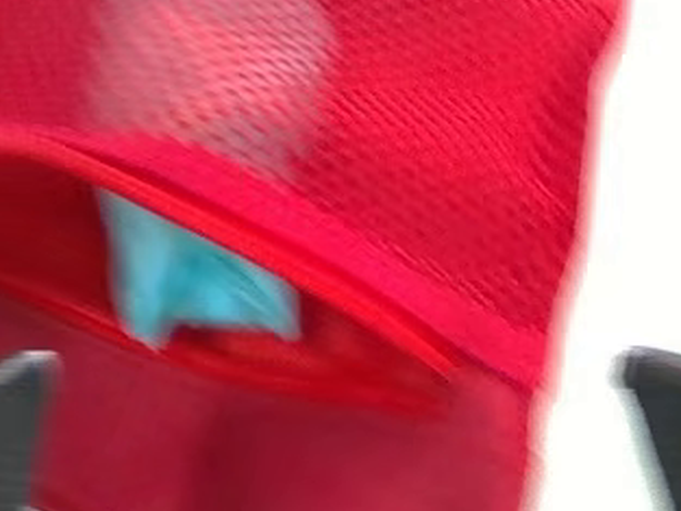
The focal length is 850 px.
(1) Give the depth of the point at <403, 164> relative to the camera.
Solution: 15.8 centimeters, roughly.
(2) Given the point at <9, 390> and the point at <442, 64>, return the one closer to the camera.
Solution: The point at <9, 390> is closer.
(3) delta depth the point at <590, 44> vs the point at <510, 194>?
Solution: The point at <590, 44> sits 2.7 centimeters further back.
